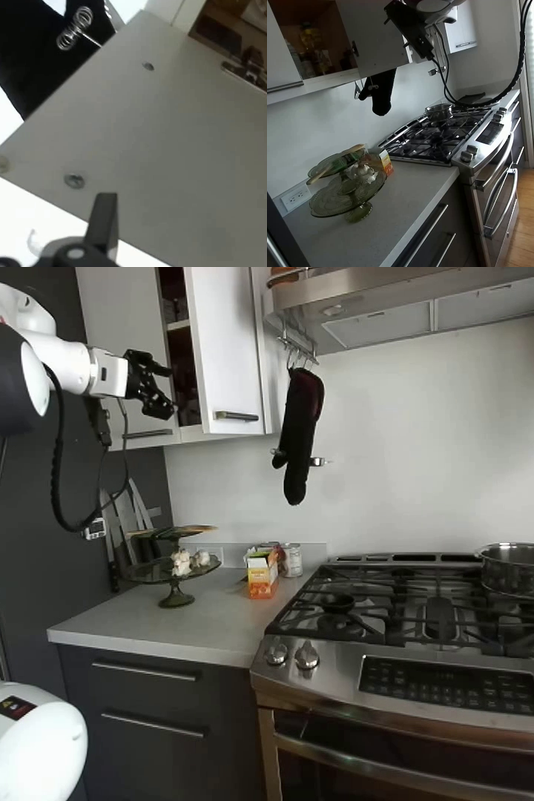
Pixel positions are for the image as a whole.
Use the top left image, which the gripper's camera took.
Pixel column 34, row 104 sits 46.2 cm from the camera.
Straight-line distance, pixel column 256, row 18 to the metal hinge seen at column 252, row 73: 20.2 cm.
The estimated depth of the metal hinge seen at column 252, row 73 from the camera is 42.1 cm.
